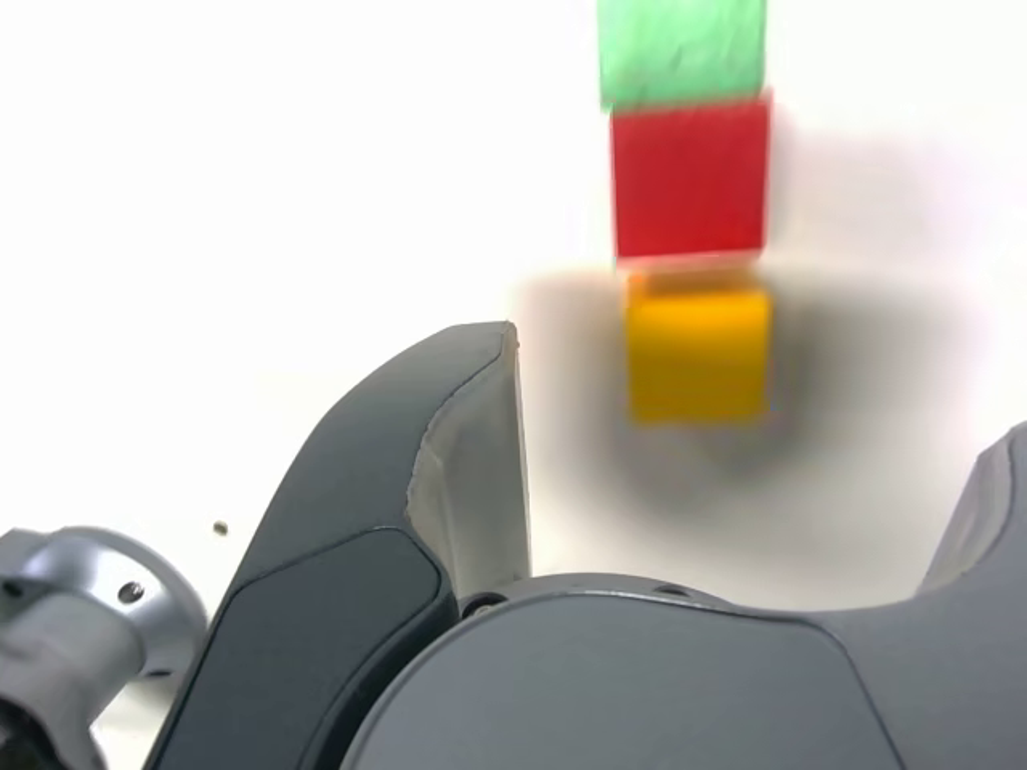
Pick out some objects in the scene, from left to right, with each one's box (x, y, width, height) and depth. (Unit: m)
- green block: [599, 0, 166, 111], 0.154 m
- red block: [611, 98, 159, 162], 0.165 m
- yellow block: [626, 273, 146, 151], 0.187 m

